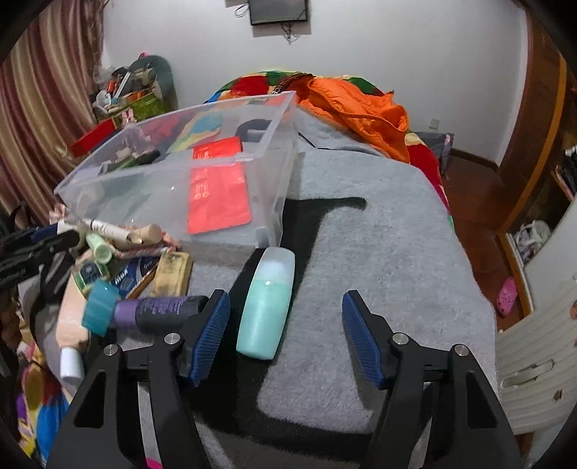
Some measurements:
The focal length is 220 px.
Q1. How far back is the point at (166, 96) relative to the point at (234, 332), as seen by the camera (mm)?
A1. 1265 mm

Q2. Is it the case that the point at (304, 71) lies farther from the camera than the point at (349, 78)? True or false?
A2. True

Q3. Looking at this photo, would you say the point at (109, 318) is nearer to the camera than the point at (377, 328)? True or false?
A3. False

